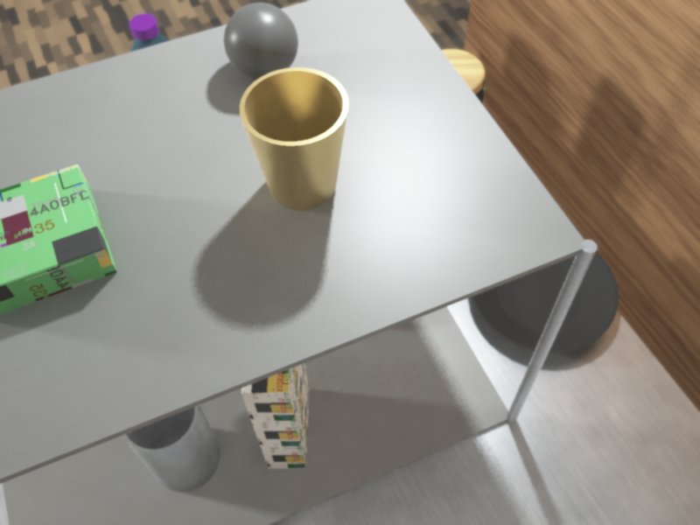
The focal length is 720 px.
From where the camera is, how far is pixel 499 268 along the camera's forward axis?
0.471m

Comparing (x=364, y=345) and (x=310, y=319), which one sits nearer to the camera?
(x=310, y=319)

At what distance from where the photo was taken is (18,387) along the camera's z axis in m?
0.431

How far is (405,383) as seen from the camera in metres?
0.755

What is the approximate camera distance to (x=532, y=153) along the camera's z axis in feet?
3.606

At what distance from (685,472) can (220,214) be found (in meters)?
0.521

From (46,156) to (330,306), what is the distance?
247mm

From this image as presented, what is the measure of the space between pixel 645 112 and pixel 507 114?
30.5 cm

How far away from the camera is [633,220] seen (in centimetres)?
93.5

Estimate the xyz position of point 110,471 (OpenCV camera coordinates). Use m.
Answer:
(-0.235, 0.205, 0.711)

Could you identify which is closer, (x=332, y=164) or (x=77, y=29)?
(x=332, y=164)

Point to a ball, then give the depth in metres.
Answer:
(260, 40), 0.527 metres

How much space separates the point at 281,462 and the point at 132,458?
0.498ft

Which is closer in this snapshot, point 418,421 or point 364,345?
point 418,421

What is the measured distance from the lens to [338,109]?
467 mm

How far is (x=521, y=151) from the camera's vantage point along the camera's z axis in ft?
3.701

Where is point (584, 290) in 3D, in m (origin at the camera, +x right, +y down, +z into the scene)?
(0.263, 0.031, 0.813)

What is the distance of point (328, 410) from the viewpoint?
741 mm
